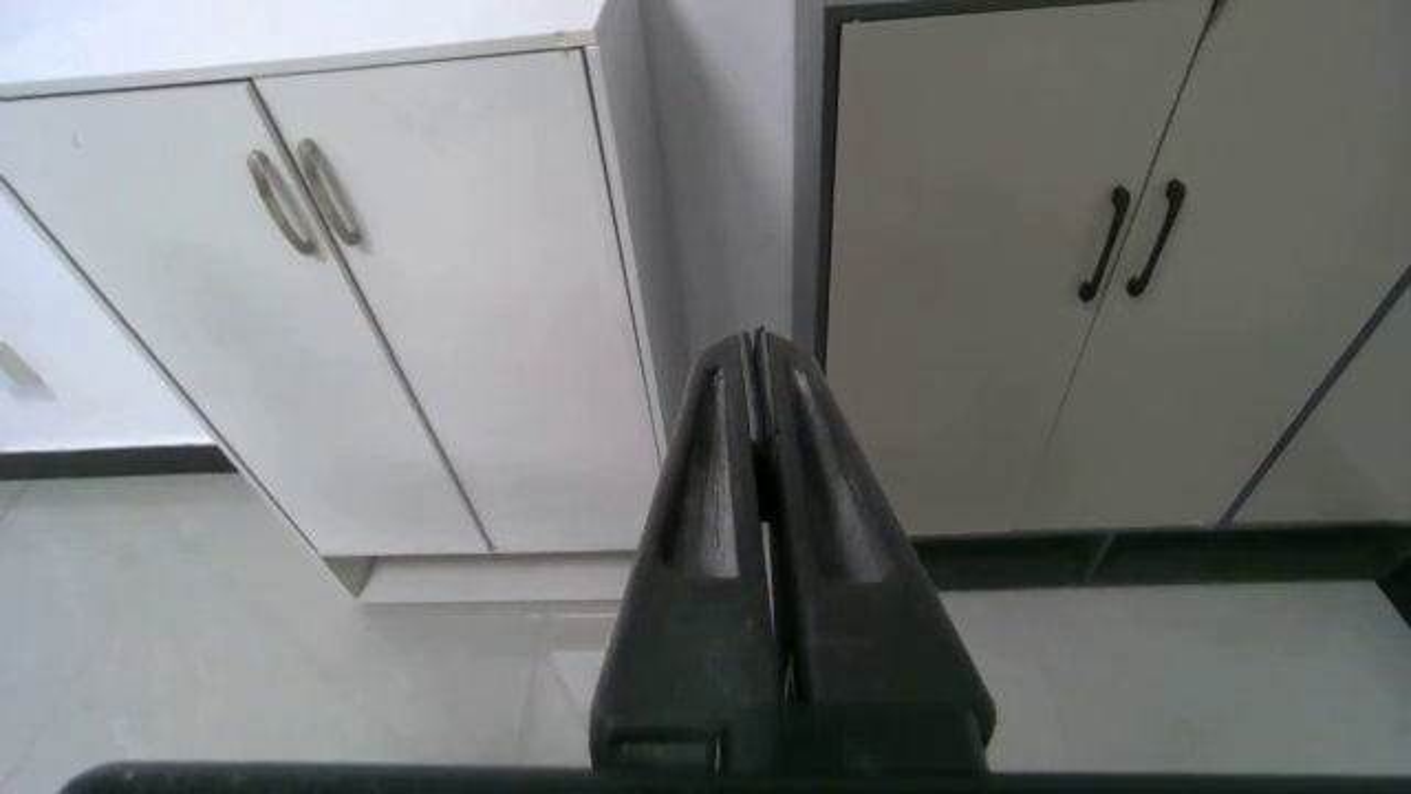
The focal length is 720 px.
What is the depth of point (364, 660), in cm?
110.9
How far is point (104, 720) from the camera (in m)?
1.078
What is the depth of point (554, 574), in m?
1.153
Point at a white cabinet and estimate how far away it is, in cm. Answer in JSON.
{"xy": [331, 287], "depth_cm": 70.2}
